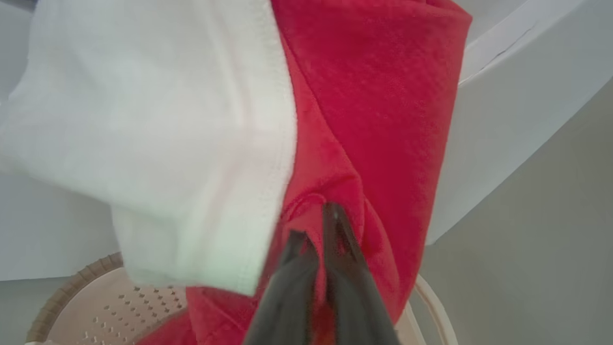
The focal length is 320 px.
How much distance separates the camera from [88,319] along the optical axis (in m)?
0.24

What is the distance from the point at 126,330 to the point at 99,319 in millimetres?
29

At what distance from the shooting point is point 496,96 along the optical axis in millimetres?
192

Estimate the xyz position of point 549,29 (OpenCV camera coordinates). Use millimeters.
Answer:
(130, -77, 161)

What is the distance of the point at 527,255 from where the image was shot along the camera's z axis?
0.48 m

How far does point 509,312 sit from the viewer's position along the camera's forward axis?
416 millimetres

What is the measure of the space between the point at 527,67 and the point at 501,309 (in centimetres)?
37.5

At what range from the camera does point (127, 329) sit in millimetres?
268

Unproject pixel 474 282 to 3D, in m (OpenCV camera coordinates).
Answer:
(0.240, 0.156, 0.434)

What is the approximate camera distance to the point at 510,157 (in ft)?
0.75

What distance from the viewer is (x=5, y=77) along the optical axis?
0.593 feet

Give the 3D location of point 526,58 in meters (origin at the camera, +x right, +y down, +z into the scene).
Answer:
(0.126, -0.065, 0.174)

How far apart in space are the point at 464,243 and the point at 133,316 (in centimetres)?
43.6

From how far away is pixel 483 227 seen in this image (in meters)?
0.49

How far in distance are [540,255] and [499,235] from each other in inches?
2.92

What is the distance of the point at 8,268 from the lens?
1.038ft

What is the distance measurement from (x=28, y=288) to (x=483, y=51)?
46.6 centimetres
